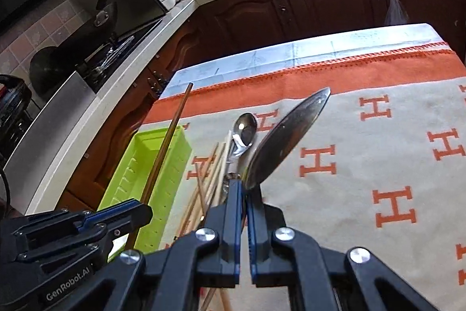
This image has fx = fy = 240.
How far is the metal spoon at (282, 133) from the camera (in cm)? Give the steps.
True size: about 1.4 cm
Edge pixels: (273, 126), (295, 145)
Size in pixels = sqrt((295 - 273)^2 + (145 - 126)^2) = 29 px
Distance = focal length * true size / size in pixels = 240 * 1.4 / 29 = 11.6 cm
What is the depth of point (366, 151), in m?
0.273
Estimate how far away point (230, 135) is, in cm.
38.5
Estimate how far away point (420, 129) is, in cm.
25.4
